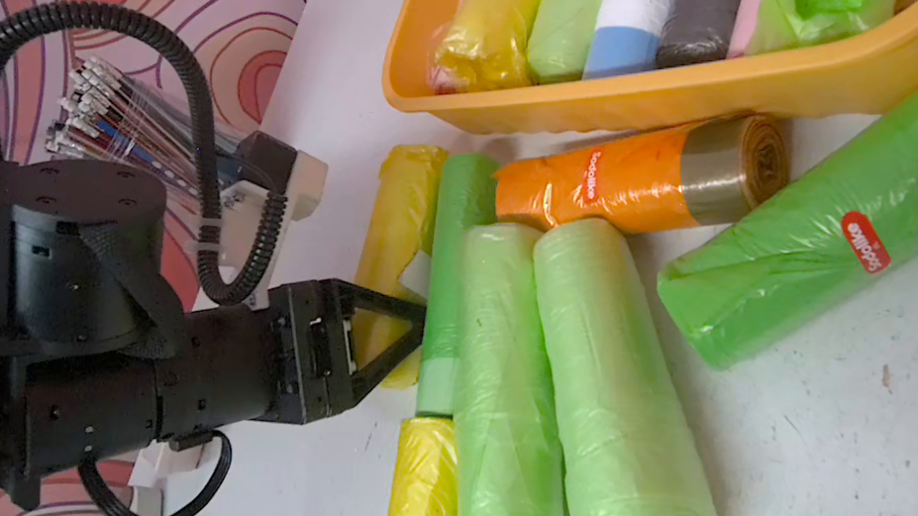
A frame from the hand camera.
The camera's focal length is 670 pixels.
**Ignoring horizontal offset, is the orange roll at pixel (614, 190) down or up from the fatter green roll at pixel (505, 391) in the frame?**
up

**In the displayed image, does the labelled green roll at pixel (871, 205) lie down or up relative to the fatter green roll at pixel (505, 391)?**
up

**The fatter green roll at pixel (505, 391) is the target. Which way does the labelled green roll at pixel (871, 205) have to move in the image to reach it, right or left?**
left

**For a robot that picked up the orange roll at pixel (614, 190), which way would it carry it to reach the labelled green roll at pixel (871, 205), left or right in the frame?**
right

